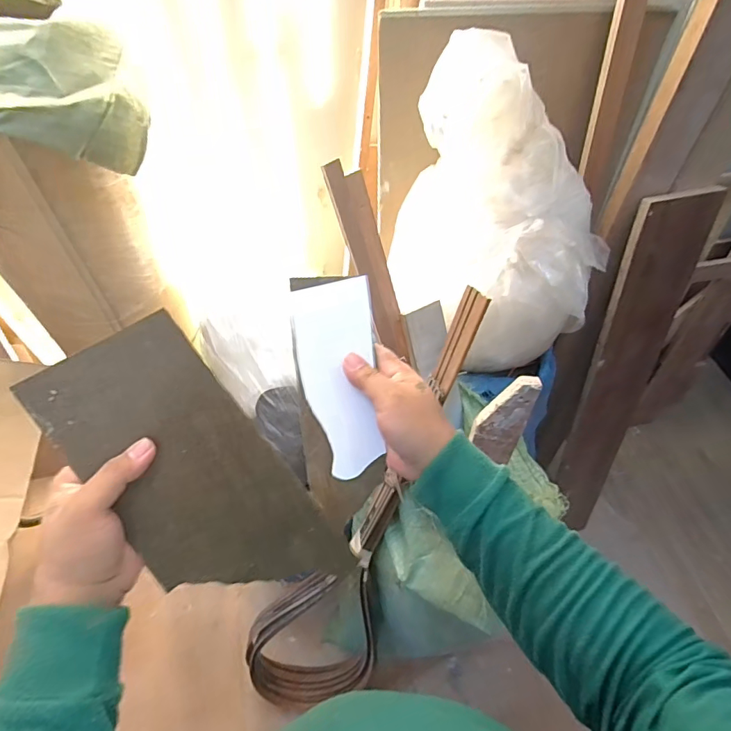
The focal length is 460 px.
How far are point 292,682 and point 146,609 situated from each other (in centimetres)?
40.3

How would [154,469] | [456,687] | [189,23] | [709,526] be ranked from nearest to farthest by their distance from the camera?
[154,469] < [189,23] < [456,687] < [709,526]

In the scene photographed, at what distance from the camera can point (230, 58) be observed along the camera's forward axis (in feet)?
2.805

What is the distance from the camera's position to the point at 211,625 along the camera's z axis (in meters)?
1.176

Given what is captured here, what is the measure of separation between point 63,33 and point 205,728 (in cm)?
137.5

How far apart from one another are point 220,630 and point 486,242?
114.1 cm

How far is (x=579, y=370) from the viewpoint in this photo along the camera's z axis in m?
1.037

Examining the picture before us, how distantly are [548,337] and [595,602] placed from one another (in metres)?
0.556

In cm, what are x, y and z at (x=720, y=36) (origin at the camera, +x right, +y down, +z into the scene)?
(49.9, -46.1, 64.0)

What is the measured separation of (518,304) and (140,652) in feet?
3.836

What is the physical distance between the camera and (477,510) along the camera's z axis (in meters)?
0.372

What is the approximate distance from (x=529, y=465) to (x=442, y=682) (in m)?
0.742

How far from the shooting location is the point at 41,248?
27.89 inches

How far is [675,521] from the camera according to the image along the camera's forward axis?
134.1 cm

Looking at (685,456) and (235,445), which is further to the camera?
(685,456)

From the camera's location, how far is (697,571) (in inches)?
50.41

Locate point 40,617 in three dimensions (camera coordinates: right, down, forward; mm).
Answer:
(-211, 163, 296)

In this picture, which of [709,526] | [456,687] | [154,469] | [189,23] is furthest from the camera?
[709,526]

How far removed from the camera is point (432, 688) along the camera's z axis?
1.184 meters

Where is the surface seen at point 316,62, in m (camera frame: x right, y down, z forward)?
(-0.095, -0.588, 0.886)

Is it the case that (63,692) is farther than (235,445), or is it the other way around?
(235,445)

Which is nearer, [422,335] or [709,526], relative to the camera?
[422,335]

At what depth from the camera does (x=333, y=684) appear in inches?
43.82
